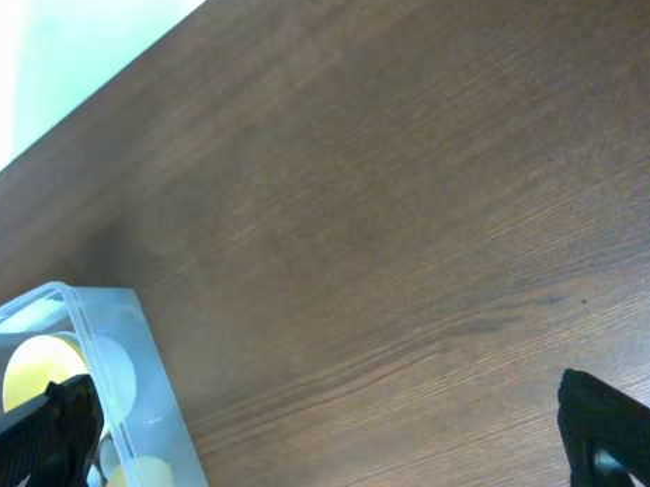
In this wrist-cam shot, is the container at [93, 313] right of the fingers?
a. No
b. Yes
a

Tool tip moves 20 inches along its heading. Still short of the container afterwards?
a. No
b. Yes
a

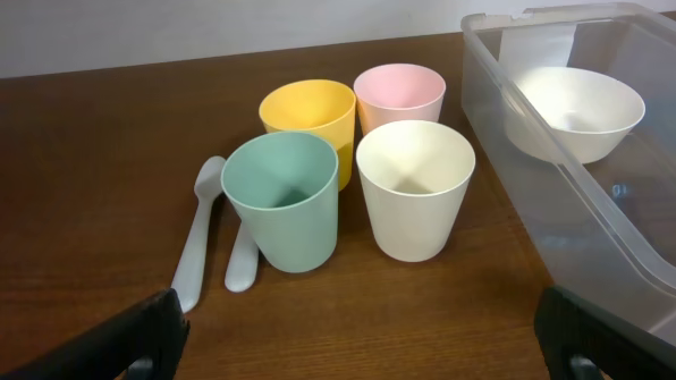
In this wrist-cam shot, is the container at [653, 200] right of the fingers?
a. No
b. Yes
b

Tool tip moves 4 inches along its heading. Still short of the cup at [414, 157] afterwards?
a. No
b. Yes
b

